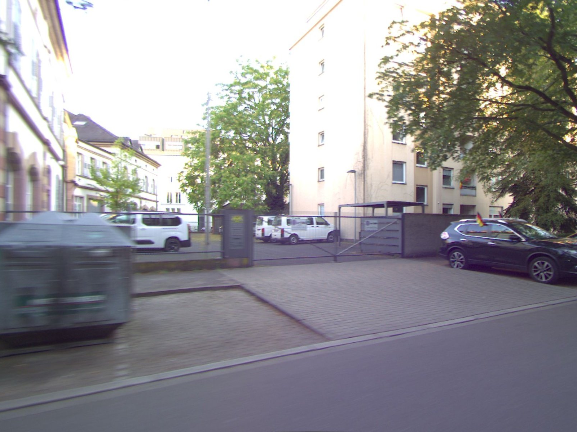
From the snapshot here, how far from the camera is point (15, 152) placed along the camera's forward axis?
1093 centimetres

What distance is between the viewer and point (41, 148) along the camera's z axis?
14650mm

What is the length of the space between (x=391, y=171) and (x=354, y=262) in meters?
15.0

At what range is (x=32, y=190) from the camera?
1426 cm

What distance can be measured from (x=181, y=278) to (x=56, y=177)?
15.0m

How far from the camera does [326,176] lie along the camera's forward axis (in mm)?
27383

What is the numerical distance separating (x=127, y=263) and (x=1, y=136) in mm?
6719

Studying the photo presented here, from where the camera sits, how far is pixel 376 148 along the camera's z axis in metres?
24.2

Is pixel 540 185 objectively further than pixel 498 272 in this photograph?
Yes

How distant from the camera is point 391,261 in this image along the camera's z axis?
40.2ft

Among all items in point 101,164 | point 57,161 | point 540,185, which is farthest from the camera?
point 101,164

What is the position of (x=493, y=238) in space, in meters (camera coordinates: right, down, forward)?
(6.23, 0.66, 10.34)

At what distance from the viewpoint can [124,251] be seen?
4771 millimetres

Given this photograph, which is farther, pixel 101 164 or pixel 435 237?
pixel 101 164

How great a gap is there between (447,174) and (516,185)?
5831 millimetres

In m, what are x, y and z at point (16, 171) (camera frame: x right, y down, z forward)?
(-8.26, -1.29, 11.45)

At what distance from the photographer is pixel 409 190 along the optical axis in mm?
25553

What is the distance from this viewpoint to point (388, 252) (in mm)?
14716

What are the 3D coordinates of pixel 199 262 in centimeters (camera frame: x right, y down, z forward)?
(-258, 131, 1058)

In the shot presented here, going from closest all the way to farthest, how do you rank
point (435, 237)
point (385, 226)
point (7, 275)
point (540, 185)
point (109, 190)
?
point (7, 275)
point (385, 226)
point (435, 237)
point (540, 185)
point (109, 190)

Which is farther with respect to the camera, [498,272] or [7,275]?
[498,272]

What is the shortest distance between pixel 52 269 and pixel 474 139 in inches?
581

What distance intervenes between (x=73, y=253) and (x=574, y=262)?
1074cm
